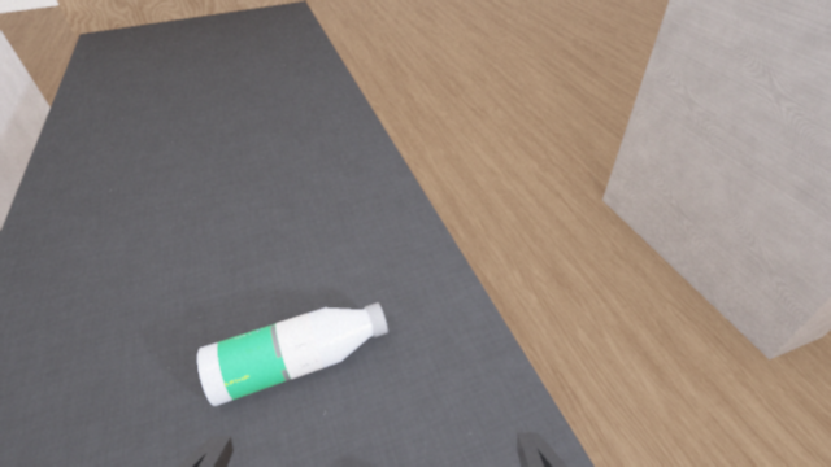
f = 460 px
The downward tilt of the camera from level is 44 deg.
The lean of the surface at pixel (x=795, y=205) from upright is 0 deg.
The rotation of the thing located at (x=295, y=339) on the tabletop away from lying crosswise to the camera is 22 deg.
